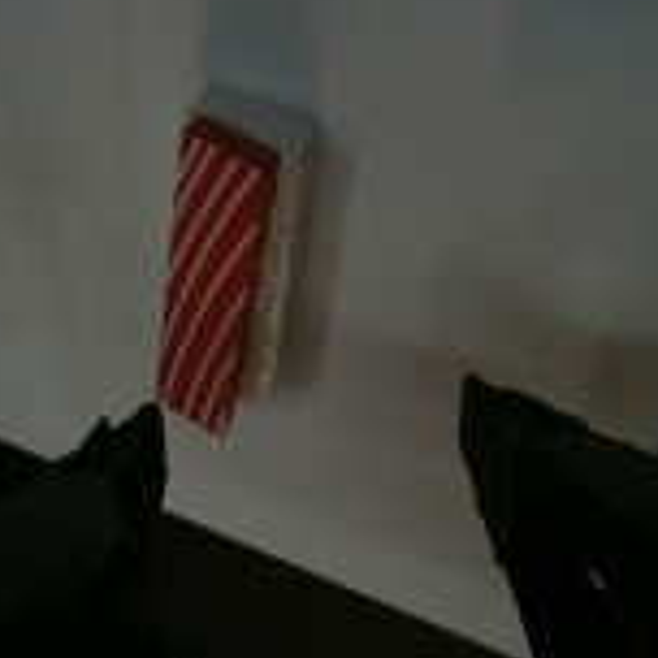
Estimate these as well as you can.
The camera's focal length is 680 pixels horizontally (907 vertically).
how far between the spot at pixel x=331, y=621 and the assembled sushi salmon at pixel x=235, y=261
149 mm.
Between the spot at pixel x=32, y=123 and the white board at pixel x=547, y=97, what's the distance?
165 mm.
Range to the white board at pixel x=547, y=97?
185 mm.
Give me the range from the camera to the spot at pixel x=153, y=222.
231 mm.
